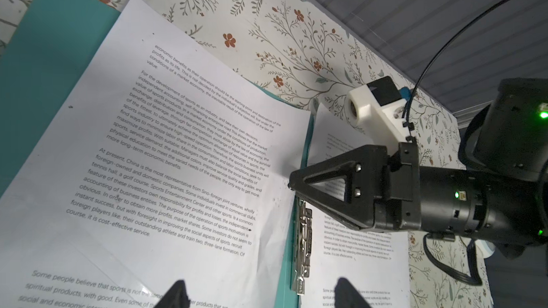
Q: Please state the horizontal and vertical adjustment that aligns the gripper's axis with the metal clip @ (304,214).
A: 5.3 cm to the right and 8.2 cm down
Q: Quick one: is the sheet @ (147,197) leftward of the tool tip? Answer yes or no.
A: Yes
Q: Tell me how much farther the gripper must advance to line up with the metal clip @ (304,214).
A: Approx. 14.9 cm
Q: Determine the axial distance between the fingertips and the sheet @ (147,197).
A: Approx. 9.2 cm
